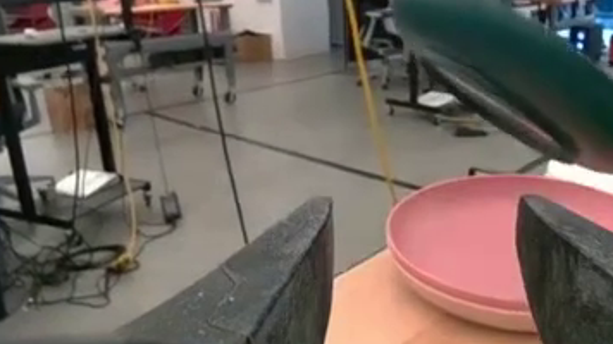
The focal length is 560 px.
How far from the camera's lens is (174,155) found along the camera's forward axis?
3.788 m

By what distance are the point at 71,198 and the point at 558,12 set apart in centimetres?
430.1

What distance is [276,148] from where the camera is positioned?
12.356ft

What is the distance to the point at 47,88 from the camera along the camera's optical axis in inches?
147.20

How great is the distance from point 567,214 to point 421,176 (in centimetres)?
307.3

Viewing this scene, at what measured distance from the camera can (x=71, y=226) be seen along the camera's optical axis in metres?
2.699

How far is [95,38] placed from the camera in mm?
2653

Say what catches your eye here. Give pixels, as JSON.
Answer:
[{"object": "pink plate", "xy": [505, 239]}]

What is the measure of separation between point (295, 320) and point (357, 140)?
372.4 cm

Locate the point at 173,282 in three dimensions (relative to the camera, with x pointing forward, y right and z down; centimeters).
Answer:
(233.7, -51.9, 43.7)

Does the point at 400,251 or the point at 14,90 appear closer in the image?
the point at 400,251

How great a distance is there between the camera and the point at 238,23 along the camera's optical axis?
637.9cm

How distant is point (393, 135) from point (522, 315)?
138.87 inches

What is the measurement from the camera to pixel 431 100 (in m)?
4.160

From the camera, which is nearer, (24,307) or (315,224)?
(315,224)

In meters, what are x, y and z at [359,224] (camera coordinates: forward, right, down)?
(2.640, 0.254, 0.244)

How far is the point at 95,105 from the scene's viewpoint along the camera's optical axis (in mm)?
3066

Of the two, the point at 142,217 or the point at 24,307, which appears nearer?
the point at 24,307
